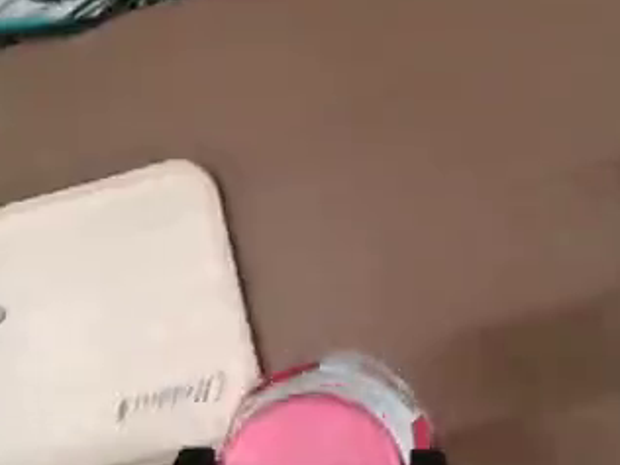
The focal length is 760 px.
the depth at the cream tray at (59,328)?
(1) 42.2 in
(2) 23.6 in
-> (2)
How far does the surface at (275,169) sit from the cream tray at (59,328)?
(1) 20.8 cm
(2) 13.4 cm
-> (1)
